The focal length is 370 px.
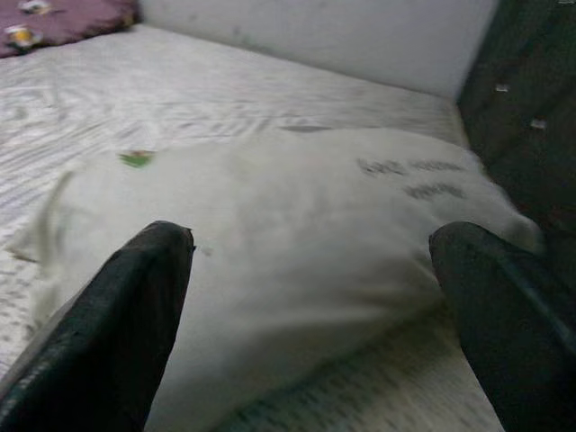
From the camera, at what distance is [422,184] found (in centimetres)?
42.1

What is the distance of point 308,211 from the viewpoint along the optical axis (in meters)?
0.347

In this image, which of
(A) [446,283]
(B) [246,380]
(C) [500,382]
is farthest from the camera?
(B) [246,380]

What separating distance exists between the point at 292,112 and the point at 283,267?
0.717m

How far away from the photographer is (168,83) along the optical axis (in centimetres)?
98.2

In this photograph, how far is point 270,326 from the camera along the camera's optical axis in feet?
0.930

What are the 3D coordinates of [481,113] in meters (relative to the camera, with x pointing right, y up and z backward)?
(0.469, 0.244, -0.897)

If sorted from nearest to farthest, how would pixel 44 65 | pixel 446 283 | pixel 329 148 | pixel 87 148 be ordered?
pixel 446 283 < pixel 329 148 < pixel 87 148 < pixel 44 65

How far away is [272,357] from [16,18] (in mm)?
1387

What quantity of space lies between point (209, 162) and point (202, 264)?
0.139 meters

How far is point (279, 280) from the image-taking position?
0.301 metres

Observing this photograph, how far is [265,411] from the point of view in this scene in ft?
1.121

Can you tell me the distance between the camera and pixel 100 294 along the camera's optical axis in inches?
2.43

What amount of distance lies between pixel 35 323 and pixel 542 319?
44.6 centimetres

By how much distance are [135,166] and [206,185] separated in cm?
9.7

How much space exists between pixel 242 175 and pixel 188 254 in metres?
0.277

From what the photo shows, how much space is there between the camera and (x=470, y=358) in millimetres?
85

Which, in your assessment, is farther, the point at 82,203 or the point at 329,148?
the point at 329,148

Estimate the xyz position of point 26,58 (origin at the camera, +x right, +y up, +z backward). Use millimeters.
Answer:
(-700, 414, -977)

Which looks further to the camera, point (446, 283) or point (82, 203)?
point (82, 203)

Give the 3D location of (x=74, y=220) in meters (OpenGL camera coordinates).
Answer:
(-0.206, -0.007, -0.350)

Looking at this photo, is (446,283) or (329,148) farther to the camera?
(329,148)

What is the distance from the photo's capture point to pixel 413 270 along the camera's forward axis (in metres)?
0.366
